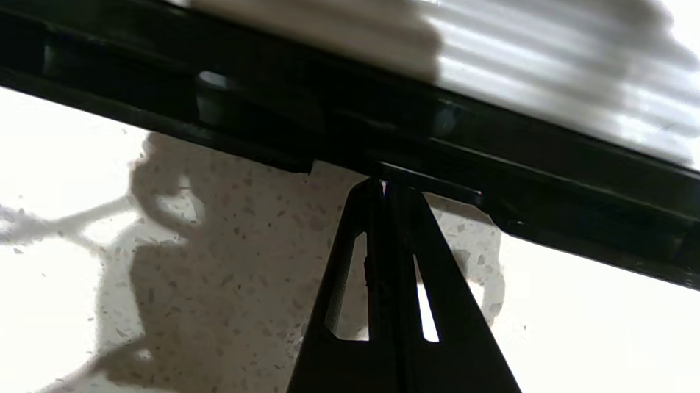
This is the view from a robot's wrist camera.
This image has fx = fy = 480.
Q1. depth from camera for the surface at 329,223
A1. I'd say 16.4 centimetres.

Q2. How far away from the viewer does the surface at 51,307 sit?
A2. I'd say 16.9 centimetres.

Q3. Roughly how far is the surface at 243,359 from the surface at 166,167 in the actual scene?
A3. 7.8 centimetres

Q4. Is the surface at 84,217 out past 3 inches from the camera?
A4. Yes

